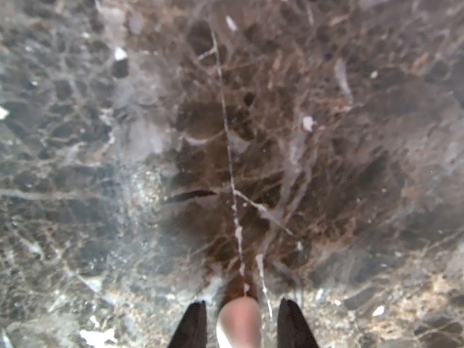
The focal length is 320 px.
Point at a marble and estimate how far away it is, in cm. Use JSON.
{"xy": [280, 65], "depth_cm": 7.8}
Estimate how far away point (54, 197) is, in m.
0.092
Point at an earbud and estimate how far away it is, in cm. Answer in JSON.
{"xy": [239, 328], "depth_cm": 9.8}
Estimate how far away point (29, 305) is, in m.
0.106
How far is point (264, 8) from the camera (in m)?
0.073
